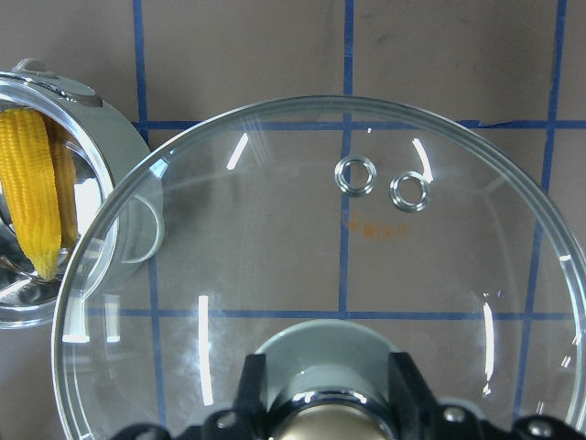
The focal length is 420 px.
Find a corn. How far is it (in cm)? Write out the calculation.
Position in the image: (27, 174)
Edges: (18, 109), (40, 275)
Apparent size = √((40 - 18)² + (275 - 109)²) = 167 px
True size ≈ 17.7 cm
Distance = focal length × true size / apparent size = 420 × 17.7 / 167 = 44.5 cm
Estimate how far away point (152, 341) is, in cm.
52.1
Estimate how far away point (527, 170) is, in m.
0.505
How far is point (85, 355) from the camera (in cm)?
20.1
